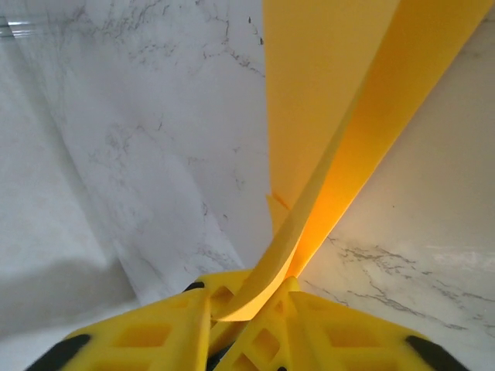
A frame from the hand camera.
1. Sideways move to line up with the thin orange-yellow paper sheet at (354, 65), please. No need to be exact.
right: 0.03 metres
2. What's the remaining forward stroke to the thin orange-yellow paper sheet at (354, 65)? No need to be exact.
around 0.04 metres
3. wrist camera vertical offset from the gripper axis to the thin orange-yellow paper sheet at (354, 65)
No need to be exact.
up: 0.07 metres
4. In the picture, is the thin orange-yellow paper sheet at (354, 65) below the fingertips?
no
